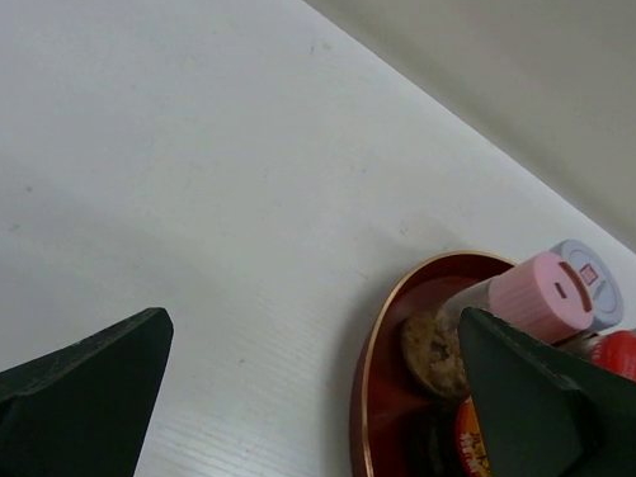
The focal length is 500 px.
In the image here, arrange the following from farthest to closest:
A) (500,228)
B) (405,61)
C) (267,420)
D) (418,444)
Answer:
(405,61), (500,228), (418,444), (267,420)

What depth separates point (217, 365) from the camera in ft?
0.847

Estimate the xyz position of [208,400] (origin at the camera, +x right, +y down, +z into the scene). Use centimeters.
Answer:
(-5.5, 8.2, 24.6)

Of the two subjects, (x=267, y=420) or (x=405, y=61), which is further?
(x=405, y=61)

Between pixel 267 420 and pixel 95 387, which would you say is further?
pixel 267 420

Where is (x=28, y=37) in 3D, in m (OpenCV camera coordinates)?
(-0.173, -0.120, 0.303)

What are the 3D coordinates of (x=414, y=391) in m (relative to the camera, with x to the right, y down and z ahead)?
(0.062, 0.099, 0.312)

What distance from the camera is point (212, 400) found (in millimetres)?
247

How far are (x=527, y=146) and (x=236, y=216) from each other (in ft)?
1.312

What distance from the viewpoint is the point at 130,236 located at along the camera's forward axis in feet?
0.886

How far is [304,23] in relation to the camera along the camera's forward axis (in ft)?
1.546

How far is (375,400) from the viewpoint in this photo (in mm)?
293

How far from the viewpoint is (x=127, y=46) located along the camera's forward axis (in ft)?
1.116

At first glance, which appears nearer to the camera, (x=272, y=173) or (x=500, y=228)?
(x=272, y=173)

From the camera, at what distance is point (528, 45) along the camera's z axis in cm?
49.1

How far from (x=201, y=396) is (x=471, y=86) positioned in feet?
1.446

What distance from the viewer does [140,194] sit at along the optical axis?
0.287 m

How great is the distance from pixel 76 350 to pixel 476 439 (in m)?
0.204

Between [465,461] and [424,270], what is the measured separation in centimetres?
13.8

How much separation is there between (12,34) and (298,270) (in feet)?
0.720

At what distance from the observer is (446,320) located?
0.999 ft

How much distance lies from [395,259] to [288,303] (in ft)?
0.350

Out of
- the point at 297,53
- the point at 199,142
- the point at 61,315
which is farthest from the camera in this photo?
the point at 297,53
